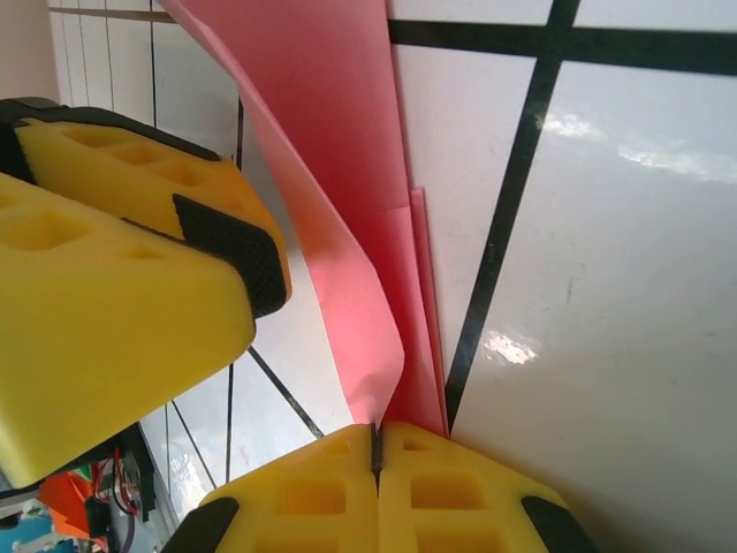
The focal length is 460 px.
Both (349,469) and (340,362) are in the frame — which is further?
(340,362)

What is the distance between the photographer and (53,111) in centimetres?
10.4

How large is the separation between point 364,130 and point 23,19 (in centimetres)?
60.1

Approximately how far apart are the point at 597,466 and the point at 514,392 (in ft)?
0.05

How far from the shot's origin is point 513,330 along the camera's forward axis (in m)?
0.07

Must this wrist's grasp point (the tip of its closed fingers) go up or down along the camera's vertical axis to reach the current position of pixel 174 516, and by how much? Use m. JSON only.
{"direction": "down", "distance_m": 0.134}

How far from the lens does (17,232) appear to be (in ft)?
0.21

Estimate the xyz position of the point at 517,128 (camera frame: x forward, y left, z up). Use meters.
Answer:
(0.065, -0.021, 0.022)

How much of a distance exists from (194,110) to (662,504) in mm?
178

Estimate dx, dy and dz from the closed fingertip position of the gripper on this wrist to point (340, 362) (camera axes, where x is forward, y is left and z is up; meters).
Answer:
(0.013, 0.009, 0.016)

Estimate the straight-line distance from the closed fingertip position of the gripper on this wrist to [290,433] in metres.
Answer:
0.06

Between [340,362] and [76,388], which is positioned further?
[340,362]

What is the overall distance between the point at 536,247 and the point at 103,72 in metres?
0.33

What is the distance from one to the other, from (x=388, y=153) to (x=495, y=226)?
0.03 meters

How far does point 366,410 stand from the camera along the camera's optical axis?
99 mm

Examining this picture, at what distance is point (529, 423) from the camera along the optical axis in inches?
2.79

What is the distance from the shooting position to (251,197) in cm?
9.3

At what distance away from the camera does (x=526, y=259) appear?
0.07m

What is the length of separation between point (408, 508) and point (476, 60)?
6.6cm

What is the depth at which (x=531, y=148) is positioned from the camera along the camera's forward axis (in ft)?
0.21

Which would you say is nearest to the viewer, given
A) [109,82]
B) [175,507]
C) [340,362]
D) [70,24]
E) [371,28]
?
[371,28]

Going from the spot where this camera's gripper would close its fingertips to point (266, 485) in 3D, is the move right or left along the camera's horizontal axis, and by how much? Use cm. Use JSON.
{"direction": "left", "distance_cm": 1.7}

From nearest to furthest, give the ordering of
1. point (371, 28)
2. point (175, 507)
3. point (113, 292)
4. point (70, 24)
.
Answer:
point (113, 292) < point (371, 28) < point (175, 507) < point (70, 24)

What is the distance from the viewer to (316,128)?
0.302 ft

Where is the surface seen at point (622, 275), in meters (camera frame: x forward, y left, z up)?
(0.057, -0.032, 0.001)

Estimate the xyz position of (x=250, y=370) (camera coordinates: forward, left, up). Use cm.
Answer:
(16.1, 4.2, -3.2)

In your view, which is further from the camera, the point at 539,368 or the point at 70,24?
the point at 70,24
